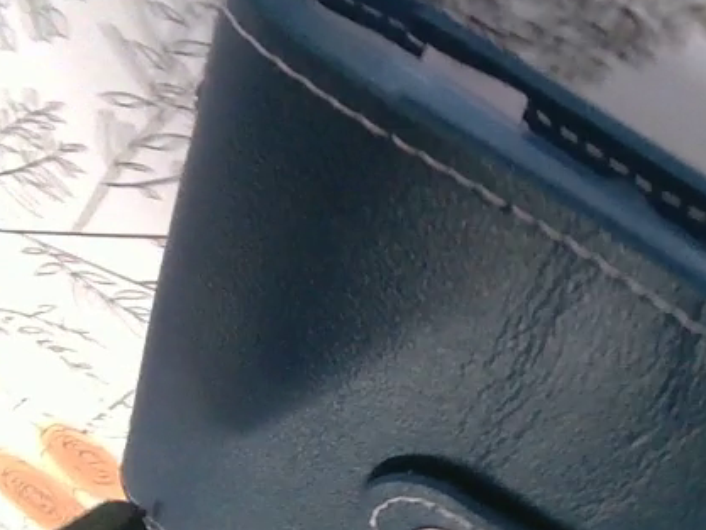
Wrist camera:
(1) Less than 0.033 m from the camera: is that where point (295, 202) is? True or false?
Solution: False.
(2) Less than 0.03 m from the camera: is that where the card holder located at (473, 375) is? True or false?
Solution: False.
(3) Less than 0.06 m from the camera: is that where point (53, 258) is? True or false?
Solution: False.
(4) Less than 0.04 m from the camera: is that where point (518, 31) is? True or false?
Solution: False.
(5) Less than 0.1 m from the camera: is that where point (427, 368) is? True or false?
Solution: True.
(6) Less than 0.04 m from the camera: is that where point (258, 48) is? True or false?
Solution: False.
